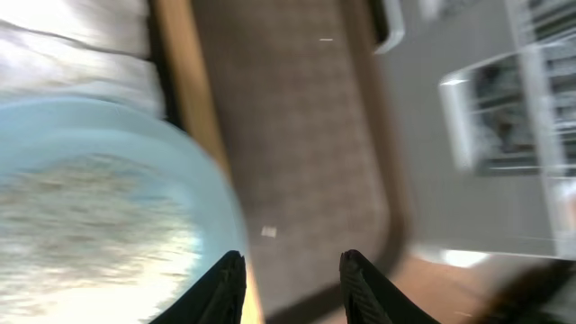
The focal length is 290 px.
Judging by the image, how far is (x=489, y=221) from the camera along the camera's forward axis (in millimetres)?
175

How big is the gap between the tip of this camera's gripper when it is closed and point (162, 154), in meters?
0.09

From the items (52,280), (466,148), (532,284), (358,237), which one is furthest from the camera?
(532,284)

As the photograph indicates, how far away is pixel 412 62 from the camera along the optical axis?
196 millimetres

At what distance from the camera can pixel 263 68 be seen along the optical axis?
0.19 m

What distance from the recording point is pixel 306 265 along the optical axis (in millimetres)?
191

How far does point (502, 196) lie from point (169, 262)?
0.619 ft

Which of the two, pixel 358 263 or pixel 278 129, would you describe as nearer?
pixel 358 263

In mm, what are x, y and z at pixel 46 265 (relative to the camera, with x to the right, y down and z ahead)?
(-111, 47, 132)

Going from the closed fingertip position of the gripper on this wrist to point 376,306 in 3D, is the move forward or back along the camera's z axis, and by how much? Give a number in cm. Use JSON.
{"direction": "back", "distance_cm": 3.5}

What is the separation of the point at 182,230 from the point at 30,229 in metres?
0.07

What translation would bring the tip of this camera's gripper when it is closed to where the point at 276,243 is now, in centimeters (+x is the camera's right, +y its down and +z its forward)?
(-0.8, 1.7, 8.8)

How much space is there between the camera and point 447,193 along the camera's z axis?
195mm

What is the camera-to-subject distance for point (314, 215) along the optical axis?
0.644 ft

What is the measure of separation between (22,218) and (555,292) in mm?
419

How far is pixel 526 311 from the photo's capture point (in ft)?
0.87

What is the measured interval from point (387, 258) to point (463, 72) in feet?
0.45

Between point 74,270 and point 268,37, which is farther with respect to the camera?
point 268,37

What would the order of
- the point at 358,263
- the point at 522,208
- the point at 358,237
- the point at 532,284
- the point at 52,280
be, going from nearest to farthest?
1. the point at 358,263
2. the point at 52,280
3. the point at 522,208
4. the point at 358,237
5. the point at 532,284

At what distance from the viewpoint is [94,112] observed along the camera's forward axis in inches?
5.21

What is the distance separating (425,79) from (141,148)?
0.576 ft

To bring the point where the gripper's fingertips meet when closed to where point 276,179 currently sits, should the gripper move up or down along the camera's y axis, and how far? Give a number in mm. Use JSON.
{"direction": "up", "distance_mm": 23}

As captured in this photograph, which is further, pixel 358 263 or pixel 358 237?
pixel 358 237

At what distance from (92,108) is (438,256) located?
0.24 meters

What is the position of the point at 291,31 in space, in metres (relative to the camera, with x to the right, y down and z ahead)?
(0.000, -0.089, 0.198)

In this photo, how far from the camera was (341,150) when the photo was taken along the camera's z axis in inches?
8.25

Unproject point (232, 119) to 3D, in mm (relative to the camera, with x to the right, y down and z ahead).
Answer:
(-35, -26, 176)
